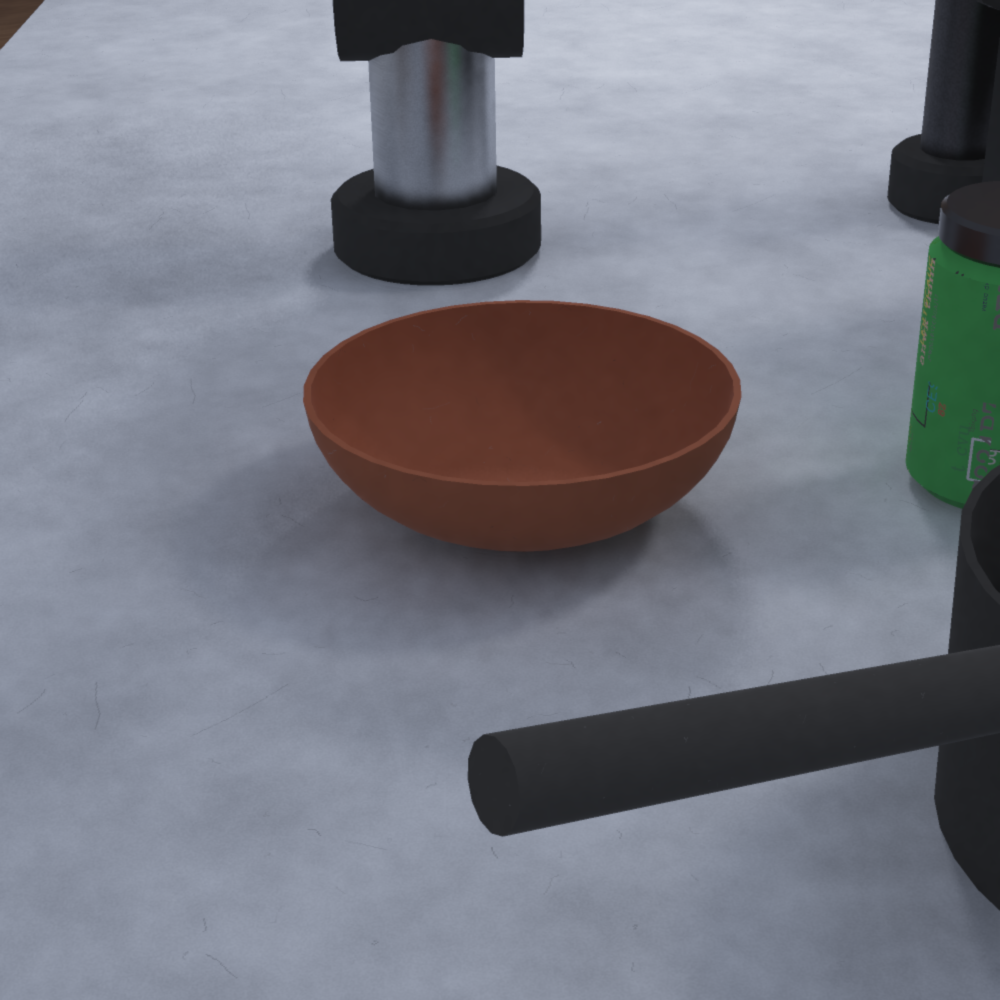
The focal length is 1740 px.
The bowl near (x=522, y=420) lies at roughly 76.6 centimetres from the camera.
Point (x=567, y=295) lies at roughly 92.0 centimetres from the camera.
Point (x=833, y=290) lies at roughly 92.0 centimetres from the camera.
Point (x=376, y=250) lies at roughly 93.0 centimetres from the camera.
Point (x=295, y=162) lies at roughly 112.6 centimetres from the camera.
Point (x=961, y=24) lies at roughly 96.4 centimetres from the camera.
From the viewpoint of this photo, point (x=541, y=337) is 77.4 centimetres away.
